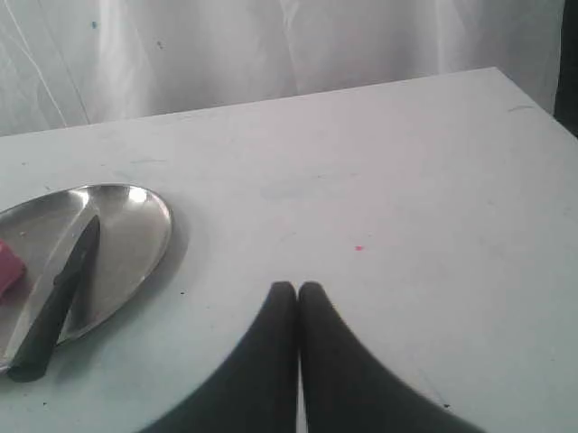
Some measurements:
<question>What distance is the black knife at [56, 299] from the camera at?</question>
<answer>38.0 centimeters</answer>
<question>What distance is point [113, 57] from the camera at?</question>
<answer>78.5 centimeters</answer>
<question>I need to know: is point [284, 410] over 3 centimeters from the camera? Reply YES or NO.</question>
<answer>YES</answer>
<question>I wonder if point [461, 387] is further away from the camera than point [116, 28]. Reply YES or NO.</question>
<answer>NO</answer>
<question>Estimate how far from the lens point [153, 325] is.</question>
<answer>36.0 centimeters</answer>
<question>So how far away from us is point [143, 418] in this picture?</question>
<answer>29.4 centimeters</answer>
